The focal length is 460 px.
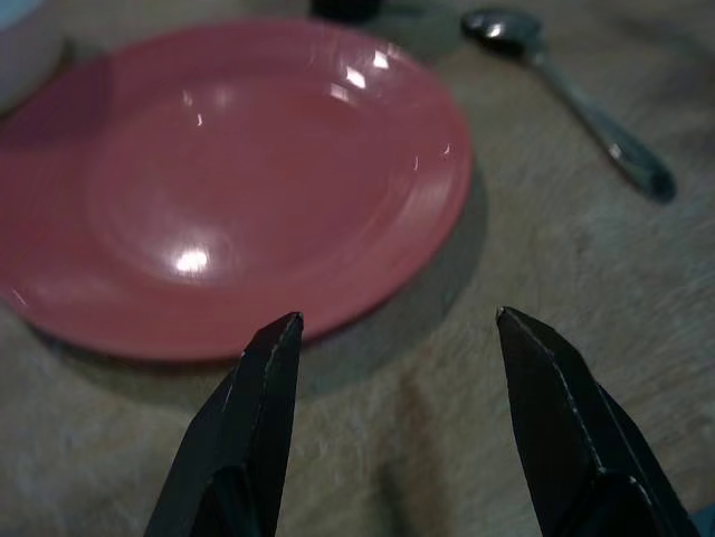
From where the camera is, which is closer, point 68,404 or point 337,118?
point 68,404

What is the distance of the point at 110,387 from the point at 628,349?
0.187m

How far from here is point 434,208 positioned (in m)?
0.192

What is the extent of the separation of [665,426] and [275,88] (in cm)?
23.7

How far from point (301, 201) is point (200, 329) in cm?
7.5

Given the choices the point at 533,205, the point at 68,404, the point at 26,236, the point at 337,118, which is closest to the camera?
the point at 68,404

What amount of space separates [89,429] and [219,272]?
69mm

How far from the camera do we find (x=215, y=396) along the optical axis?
0.079m

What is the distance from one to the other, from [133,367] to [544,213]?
0.181m

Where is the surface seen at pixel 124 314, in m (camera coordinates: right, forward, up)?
(-0.084, 0.159, -0.018)

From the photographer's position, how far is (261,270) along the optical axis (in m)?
0.181

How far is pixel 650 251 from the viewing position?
19.5 centimetres

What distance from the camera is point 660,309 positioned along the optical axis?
0.178m

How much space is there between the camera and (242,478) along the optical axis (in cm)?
6.6

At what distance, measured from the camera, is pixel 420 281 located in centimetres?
18.4

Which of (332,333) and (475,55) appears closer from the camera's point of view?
(332,333)

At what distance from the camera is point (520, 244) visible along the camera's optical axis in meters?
0.196

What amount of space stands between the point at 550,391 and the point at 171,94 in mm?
244

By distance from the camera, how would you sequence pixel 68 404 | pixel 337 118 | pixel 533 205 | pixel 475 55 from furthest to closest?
pixel 475 55 → pixel 337 118 → pixel 533 205 → pixel 68 404

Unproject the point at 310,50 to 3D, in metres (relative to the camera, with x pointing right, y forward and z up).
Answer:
(-0.030, 0.259, 0.121)

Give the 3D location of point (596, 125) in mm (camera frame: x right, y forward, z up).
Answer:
(122, 238, 72)

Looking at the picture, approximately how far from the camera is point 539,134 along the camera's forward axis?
0.787 feet

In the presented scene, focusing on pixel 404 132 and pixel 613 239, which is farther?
pixel 404 132
